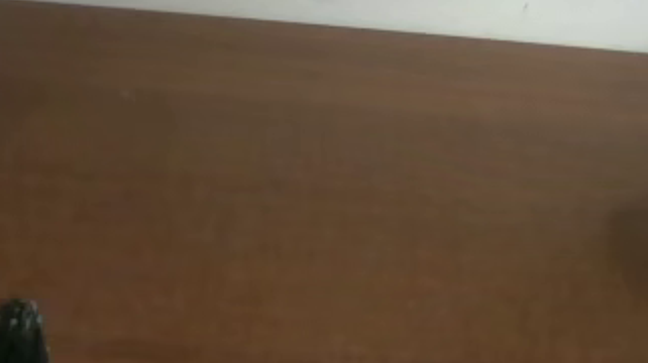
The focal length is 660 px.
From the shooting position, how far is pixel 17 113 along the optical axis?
1.513 ft

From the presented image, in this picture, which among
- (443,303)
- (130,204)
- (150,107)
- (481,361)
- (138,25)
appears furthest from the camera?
(138,25)

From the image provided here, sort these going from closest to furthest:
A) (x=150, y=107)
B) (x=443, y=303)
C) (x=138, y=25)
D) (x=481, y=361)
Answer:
(x=481, y=361)
(x=443, y=303)
(x=150, y=107)
(x=138, y=25)

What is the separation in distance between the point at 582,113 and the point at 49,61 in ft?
1.39

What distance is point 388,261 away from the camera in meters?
0.36

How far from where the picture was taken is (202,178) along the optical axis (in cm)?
41.0

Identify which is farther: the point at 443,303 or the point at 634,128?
the point at 634,128

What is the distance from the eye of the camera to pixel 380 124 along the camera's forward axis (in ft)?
1.55

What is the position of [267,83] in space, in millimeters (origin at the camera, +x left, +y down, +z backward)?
(44, -77, -515)

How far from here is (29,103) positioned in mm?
472

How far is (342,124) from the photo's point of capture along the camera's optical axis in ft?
1.55

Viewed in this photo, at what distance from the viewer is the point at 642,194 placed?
41.5cm

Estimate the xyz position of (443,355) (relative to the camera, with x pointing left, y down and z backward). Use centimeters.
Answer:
(-5.5, 8.0, -30.9)

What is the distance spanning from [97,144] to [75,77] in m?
0.10

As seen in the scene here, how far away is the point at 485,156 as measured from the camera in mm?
445

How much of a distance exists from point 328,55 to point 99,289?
300mm

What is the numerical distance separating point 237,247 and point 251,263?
15 mm

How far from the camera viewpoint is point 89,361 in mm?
300

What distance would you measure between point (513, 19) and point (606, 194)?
9.43 inches

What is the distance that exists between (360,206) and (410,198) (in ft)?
0.11

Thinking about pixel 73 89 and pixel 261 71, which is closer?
pixel 73 89

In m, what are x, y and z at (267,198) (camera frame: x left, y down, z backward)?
(0.033, 0.010, -0.398)

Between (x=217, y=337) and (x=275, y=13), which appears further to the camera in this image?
(x=275, y=13)
